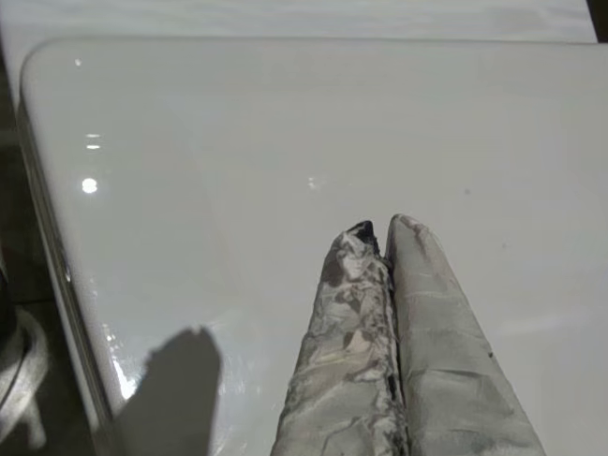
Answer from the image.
Straight-line distance, the lid at 378,118 to point 555,379 (cm)?
Answer:
Roughly 17.8 centimetres.
I want to know how far point 525,265 is from the camera. Measure in cm.
Answer:
Roughly 35.1 centimetres.
Please determine whether point 17,235 is closer to the camera than the lid at 378,118.
Answer:
Nope.
What distance separates point 561,268 from the camera (cm)?
Answer:
Roughly 36.0 centimetres.
how far is it point 525,265 to point 395,100
Measure in cm.
Answer:
Roughly 12.1 centimetres.
From the camera, how far is point 138,198 (cm)?
Answer:
Roughly 28.2 centimetres.
Give the depth of point 395,100 relative to the camera. Measure in cm.
Answer:
Roughly 35.0 centimetres.
